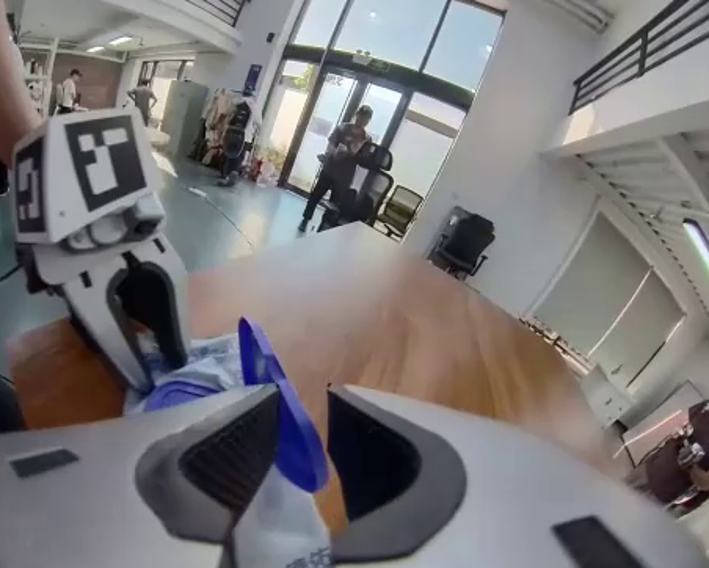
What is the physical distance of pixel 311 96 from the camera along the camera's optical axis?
3.698 metres

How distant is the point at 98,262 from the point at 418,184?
421.6cm

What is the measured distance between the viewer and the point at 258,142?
424.3cm

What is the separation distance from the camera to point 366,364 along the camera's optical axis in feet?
0.994

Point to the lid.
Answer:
(300,443)

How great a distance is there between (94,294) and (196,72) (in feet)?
22.487

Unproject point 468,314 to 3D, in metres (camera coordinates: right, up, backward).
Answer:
(0.310, -0.084, -0.640)

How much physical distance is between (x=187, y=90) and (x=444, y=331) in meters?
5.673

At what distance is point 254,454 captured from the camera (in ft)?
0.265

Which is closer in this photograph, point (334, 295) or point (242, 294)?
point (242, 294)

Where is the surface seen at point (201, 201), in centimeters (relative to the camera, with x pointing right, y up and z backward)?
(-189.8, 105.0, -246.9)

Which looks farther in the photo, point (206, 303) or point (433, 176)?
point (433, 176)

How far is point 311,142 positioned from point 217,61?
3189 mm

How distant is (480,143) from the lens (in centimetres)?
306.2

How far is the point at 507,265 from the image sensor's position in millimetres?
3479

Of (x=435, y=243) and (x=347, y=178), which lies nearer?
(x=347, y=178)

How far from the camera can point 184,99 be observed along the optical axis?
307.7 cm

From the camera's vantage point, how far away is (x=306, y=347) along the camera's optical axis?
276 mm
